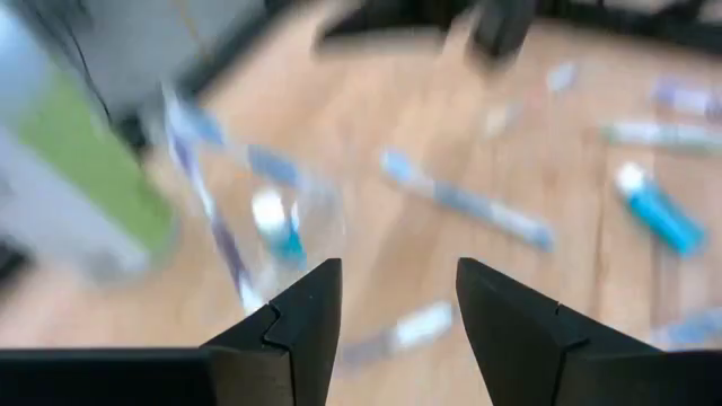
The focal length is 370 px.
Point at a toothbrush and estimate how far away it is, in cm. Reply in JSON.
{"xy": [475, 204], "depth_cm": 36.9}
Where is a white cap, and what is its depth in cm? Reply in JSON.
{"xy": [630, 175], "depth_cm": 36.6}
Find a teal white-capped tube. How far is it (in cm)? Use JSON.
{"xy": [650, 204], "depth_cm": 34.6}
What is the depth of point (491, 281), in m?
0.087
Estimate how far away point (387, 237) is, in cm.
35.2
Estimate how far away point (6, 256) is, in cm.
33.5
